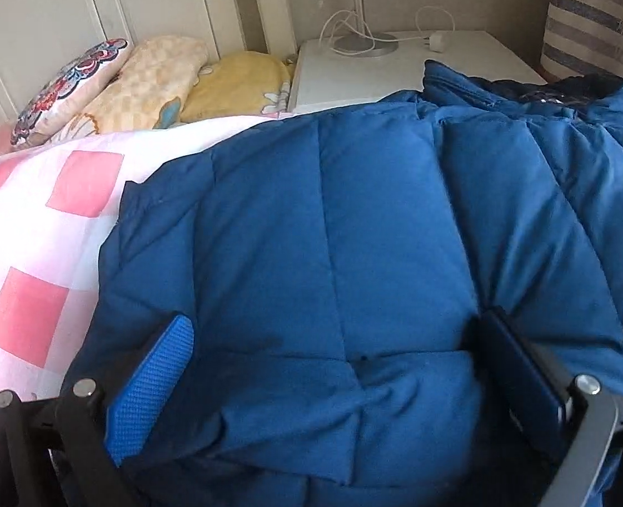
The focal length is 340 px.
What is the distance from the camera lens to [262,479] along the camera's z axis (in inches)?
3.19

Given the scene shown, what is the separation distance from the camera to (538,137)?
0.121 metres

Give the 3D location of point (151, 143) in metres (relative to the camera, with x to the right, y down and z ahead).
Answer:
(-0.124, -0.081, 0.235)

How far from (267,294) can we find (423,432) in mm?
64

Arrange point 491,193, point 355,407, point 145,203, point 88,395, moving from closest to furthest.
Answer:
point 88,395
point 355,407
point 491,193
point 145,203

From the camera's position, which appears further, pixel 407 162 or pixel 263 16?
pixel 263 16

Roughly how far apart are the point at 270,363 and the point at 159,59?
77.8 cm

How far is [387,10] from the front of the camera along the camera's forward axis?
68.4 centimetres

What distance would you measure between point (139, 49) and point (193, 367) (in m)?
0.841

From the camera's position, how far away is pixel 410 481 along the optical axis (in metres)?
0.079

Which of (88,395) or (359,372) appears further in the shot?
(359,372)

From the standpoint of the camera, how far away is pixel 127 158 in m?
0.227

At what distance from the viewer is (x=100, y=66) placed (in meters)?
0.541

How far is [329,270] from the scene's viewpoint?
109 mm

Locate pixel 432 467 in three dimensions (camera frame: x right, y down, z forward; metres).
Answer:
(0.033, 0.063, 0.081)

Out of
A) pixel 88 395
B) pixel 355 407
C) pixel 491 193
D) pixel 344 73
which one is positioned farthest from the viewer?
pixel 344 73

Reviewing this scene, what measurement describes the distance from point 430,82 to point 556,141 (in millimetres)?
125

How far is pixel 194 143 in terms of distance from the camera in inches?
9.38

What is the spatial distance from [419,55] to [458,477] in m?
0.737

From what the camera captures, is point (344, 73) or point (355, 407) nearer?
point (355, 407)

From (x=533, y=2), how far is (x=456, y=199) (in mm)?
978

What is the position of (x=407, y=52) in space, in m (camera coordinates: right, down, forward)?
(0.202, -0.426, 0.623)

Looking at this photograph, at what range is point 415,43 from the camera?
2.132ft
